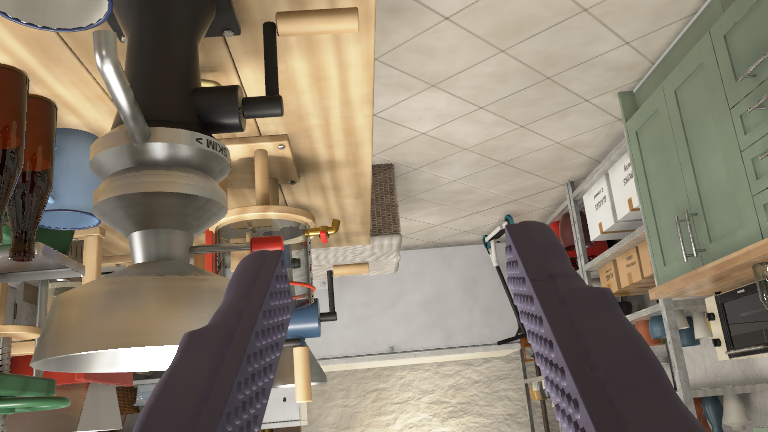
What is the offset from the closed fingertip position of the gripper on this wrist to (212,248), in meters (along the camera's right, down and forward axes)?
(-0.166, 0.018, 0.460)

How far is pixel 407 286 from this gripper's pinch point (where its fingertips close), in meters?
5.03

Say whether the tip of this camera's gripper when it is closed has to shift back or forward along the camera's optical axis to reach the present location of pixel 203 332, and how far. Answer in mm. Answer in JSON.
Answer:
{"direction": "back", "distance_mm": 39}

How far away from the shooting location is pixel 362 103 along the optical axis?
998 mm

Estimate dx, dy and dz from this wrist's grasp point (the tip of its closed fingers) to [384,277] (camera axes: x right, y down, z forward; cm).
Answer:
(0.1, 46.9, 501.7)

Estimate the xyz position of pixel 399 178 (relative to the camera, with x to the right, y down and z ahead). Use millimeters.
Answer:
(87, -210, 3711)

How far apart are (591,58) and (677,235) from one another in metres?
0.75

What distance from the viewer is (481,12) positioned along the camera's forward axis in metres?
2.21

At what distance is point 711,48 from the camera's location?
2144 mm

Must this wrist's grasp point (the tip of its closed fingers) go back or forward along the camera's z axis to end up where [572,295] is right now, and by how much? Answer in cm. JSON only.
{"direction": "back", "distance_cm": 4.3}

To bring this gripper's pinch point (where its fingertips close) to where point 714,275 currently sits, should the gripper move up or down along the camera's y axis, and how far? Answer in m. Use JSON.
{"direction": "down", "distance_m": 0.183}

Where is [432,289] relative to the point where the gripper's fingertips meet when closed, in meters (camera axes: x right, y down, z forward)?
(0.375, 0.561, 5.000)

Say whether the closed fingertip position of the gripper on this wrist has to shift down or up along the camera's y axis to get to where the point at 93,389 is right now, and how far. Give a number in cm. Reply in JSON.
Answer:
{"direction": "down", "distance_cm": 36.7}

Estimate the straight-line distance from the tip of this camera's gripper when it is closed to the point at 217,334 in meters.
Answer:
0.06

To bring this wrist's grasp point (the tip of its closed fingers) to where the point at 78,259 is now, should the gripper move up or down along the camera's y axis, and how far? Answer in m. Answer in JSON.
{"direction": "down", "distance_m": 0.088}

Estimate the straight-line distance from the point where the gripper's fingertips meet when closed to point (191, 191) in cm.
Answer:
46.7

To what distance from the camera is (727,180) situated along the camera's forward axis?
2.12 meters

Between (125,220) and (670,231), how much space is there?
7.688ft

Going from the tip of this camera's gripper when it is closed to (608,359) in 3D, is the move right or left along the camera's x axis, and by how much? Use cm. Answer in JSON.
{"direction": "right", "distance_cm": 3.2}

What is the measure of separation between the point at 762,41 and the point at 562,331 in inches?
83.99
